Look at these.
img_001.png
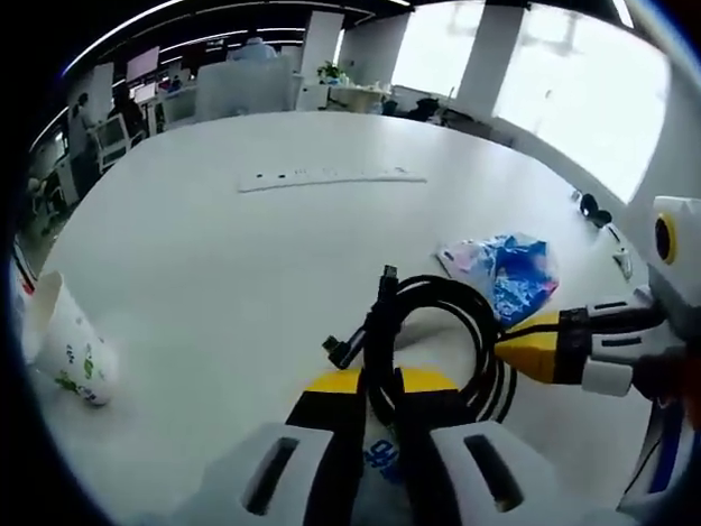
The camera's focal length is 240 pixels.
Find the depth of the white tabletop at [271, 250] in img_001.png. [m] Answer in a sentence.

The depth is 0.207 m.

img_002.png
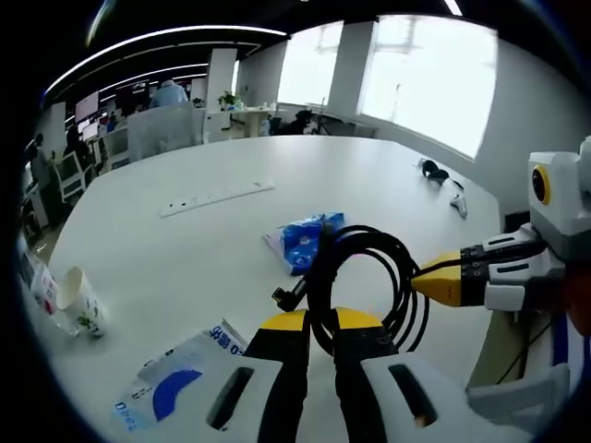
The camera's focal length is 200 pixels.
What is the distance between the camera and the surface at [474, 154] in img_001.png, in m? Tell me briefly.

0.623 m from the camera.

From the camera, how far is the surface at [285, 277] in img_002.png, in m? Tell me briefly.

0.275 m or so.

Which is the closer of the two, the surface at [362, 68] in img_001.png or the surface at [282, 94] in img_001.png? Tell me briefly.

the surface at [282, 94] in img_001.png

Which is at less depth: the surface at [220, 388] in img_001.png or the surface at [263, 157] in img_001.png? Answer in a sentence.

Pretty sure it's the surface at [220, 388] in img_001.png.

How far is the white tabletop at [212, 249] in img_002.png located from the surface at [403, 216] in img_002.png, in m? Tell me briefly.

roughly 0.442 m

